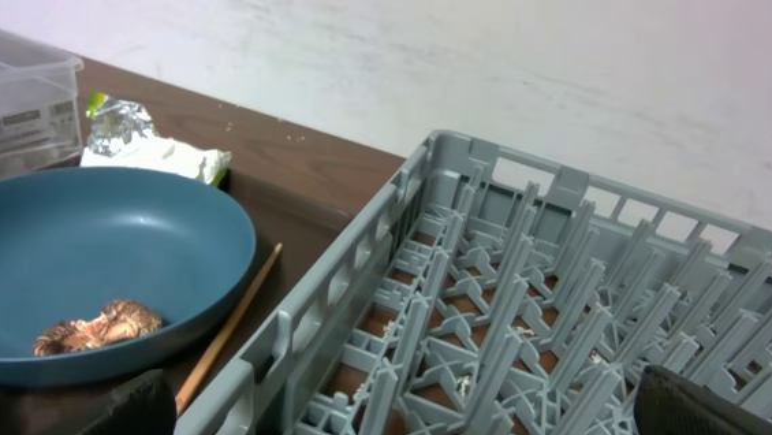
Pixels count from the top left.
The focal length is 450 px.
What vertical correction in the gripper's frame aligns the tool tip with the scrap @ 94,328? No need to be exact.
9 centimeters down.
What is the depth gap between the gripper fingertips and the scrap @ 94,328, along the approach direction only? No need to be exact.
15 centimeters.
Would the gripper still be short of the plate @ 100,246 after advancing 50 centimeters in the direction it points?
No.
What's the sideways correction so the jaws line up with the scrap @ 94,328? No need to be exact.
19 centimeters to the left.
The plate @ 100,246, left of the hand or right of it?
Left.
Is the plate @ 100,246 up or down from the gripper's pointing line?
Down.
